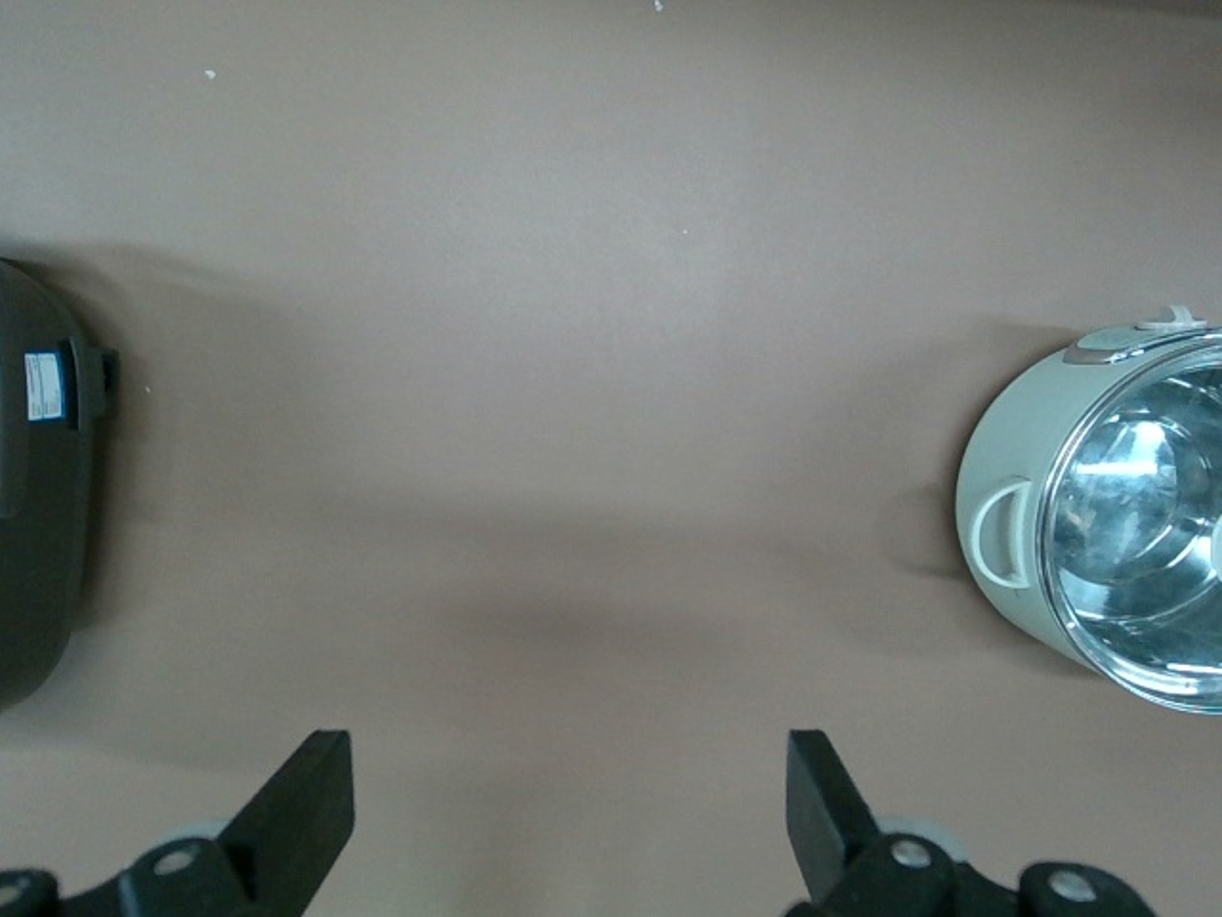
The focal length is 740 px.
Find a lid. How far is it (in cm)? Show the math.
Pixel: (1131, 511)
Edges: (1130, 377), (1130, 688)
Size in the image = 688 − 377 = 311 px
True size ≈ 20.5 cm
Depth = focal length × true size / size in the image = 740 × 20.5 / 311 = 48.8 cm
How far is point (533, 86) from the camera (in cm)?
54.3
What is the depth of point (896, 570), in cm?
60.7
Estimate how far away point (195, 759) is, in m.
0.630
